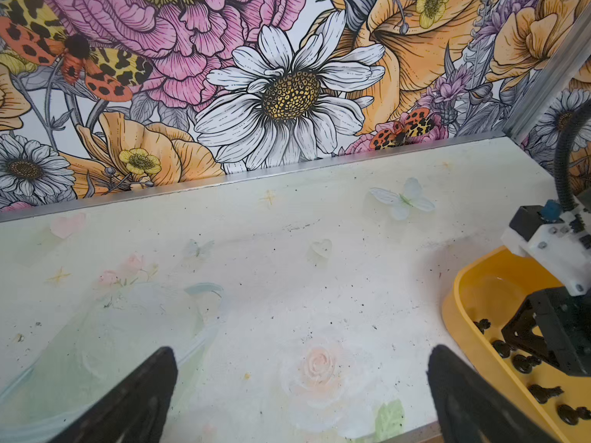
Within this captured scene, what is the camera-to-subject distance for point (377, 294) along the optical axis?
1.232 feet

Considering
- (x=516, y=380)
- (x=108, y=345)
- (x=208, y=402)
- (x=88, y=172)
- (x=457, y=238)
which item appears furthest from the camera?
(x=88, y=172)

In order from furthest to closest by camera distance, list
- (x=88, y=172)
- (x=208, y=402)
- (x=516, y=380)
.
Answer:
(x=88, y=172) → (x=208, y=402) → (x=516, y=380)

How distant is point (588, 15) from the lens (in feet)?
1.477

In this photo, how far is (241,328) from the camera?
1.146ft

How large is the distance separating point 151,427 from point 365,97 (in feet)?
1.693

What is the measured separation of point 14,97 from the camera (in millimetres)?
360

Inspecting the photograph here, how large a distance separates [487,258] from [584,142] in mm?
437

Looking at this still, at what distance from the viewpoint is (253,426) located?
11.43 inches

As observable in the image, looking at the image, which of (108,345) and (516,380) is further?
(108,345)

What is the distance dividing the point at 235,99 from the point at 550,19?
0.591 metres

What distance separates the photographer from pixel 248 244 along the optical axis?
1.390ft

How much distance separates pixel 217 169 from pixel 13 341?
1.187 ft

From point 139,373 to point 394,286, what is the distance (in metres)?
0.360

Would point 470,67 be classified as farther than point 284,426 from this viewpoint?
Yes

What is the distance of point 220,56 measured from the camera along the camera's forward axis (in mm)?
376

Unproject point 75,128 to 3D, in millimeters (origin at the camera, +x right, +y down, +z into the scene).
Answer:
(-338, -134, 408)

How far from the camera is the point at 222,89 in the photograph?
411 millimetres

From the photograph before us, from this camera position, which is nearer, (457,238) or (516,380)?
(516,380)

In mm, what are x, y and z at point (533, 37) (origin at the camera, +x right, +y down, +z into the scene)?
(456, -328, 471)

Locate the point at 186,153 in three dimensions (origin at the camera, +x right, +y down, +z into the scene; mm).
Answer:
(-200, -117, 483)

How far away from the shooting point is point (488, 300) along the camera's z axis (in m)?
0.365

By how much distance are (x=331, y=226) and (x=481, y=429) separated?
0.378 metres
